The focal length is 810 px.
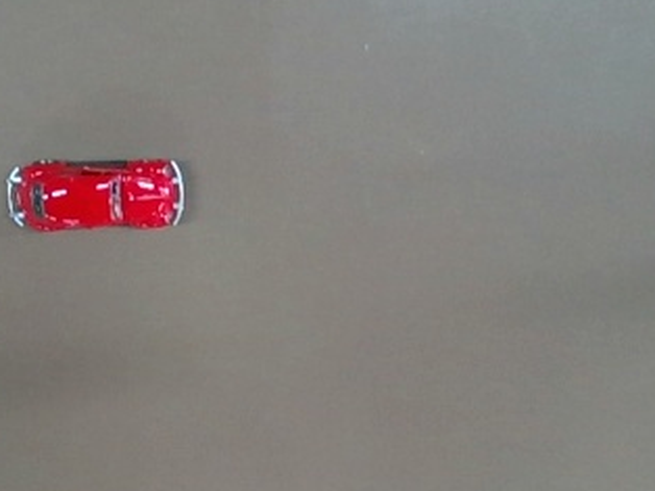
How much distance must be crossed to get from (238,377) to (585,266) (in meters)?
0.26

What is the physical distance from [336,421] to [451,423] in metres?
0.09

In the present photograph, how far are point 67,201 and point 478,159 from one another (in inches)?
10.94

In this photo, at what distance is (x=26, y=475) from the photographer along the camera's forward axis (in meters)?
0.58

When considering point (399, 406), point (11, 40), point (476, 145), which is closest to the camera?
point (11, 40)

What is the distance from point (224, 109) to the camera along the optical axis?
540 millimetres

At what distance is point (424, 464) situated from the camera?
0.62m

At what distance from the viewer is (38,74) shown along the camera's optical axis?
51.7 centimetres

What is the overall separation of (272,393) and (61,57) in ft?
0.91

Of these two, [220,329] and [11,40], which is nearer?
[11,40]

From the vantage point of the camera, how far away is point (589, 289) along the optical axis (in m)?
0.60

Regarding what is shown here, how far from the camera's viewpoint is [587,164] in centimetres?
58.3

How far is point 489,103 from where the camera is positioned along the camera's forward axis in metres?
0.56

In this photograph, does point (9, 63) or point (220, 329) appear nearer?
point (9, 63)

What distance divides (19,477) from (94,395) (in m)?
0.09

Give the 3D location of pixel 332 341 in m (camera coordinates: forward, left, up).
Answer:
(0.588, -0.002, -0.070)

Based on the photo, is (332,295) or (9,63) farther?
(332,295)

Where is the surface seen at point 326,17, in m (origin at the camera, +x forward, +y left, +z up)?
(0.536, 0.002, 0.147)

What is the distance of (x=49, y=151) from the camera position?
52.9cm

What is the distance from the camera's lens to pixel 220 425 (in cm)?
59.0

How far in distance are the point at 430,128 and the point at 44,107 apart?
259 mm

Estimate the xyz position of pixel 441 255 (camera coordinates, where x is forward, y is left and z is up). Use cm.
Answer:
(58.4, -7.7, -0.8)

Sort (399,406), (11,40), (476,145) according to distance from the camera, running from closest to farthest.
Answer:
(11,40) → (476,145) → (399,406)
